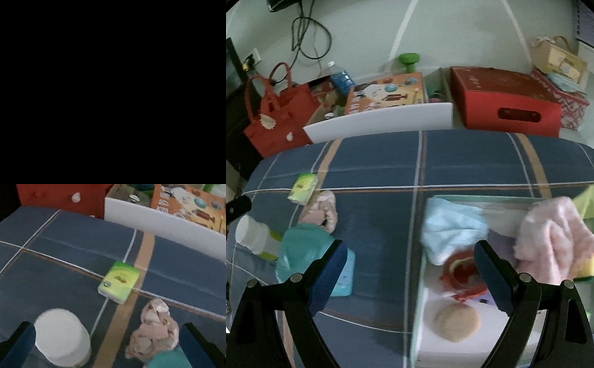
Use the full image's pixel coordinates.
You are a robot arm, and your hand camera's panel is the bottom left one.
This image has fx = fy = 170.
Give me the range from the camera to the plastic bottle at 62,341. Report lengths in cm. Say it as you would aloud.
fifteen centimetres
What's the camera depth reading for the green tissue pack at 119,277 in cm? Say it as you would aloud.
twenty-eight centimetres
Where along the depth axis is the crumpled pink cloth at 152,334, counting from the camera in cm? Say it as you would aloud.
twenty-three centimetres
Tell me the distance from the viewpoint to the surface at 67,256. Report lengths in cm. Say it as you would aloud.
thirty-two centimetres
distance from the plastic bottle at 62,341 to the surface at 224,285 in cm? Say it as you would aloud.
thirty-four centimetres
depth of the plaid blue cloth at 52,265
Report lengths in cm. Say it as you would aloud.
thirty centimetres
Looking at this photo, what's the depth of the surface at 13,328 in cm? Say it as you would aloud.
twenty-three centimetres
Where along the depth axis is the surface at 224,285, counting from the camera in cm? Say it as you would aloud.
thirty-two centimetres
